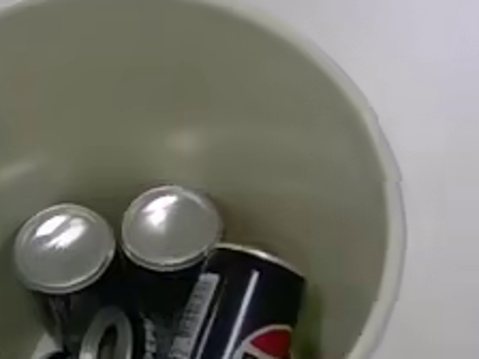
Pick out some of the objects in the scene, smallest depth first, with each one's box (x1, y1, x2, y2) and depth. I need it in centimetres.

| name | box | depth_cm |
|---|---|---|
| black Pepsi can | [120, 186, 222, 331] | 38.5 |
| black Pepsi can | [13, 203, 115, 353] | 40.3 |

